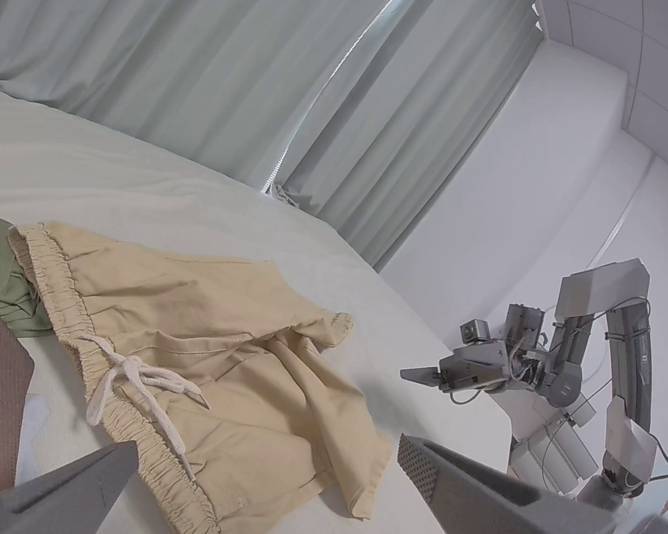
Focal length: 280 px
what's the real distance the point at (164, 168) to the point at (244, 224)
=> Around 31.9 centimetres
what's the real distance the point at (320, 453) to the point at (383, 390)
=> Around 24.4 centimetres
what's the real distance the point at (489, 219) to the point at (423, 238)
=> Around 53.8 centimetres
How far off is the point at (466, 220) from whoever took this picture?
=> Around 216.6 centimetres
